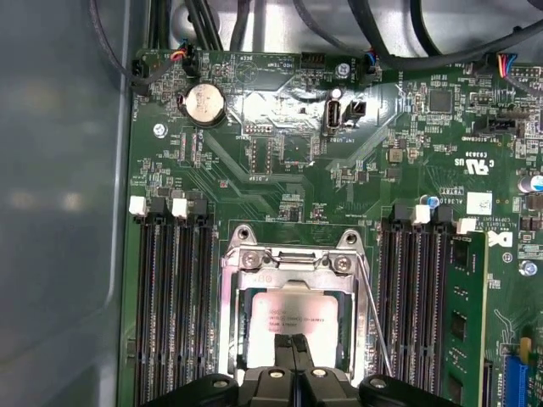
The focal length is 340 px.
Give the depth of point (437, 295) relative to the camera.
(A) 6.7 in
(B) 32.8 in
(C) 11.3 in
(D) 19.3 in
(A)
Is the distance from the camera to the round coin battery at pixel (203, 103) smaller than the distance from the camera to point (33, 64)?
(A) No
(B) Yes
(A)
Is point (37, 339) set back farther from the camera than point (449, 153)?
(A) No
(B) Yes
(A)
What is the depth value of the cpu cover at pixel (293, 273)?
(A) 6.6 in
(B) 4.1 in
(A)
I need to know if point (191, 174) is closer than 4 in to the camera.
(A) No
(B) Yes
(A)
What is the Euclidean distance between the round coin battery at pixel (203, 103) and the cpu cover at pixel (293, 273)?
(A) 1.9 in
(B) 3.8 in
(B)
